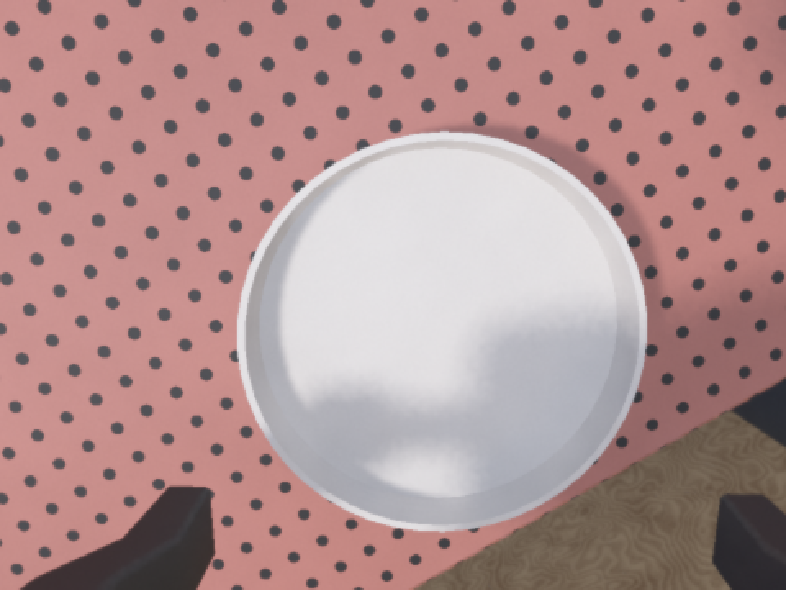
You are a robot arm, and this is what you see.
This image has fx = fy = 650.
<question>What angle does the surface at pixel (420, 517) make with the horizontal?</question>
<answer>84 degrees</answer>
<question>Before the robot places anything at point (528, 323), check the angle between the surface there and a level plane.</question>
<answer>0 degrees</answer>
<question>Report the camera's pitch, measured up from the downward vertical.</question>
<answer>11 degrees</answer>
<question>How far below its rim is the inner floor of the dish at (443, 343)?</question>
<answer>0.012 m</answer>
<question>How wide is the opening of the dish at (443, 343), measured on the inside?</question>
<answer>0.096 m</answer>
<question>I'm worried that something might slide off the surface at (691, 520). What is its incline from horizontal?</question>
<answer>90 degrees</answer>
